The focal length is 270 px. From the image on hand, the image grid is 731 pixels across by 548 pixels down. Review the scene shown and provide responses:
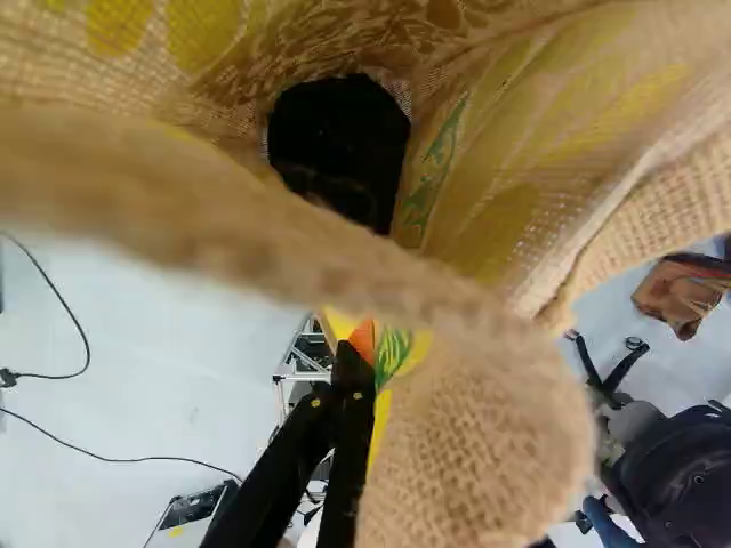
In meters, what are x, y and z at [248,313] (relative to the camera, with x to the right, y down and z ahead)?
(-0.561, 0.126, 1.210)

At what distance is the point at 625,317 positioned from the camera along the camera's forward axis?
1.23 metres

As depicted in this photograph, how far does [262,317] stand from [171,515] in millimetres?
1223

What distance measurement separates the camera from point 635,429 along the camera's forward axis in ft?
3.37

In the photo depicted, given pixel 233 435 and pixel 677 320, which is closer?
pixel 677 320

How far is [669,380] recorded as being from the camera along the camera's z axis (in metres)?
1.35

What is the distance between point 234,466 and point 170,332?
33.32 inches

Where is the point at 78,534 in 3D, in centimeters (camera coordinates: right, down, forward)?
(-185.3, 156.2, 157.5)

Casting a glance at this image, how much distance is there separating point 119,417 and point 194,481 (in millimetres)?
529

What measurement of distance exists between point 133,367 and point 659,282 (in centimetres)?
241.0

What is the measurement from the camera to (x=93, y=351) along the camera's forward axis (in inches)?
48.65

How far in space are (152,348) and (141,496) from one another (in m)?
0.99

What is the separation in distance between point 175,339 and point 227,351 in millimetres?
236

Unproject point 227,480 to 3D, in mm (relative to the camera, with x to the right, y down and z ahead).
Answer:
(-814, 1080, 1494)

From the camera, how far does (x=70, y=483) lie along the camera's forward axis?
1.46 m

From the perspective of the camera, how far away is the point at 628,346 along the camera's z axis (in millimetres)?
1276

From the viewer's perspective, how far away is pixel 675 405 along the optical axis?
1.39 m

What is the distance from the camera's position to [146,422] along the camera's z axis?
1373mm

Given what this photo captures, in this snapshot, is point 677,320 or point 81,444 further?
point 81,444

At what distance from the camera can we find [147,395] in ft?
4.34

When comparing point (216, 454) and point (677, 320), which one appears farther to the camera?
point (216, 454)
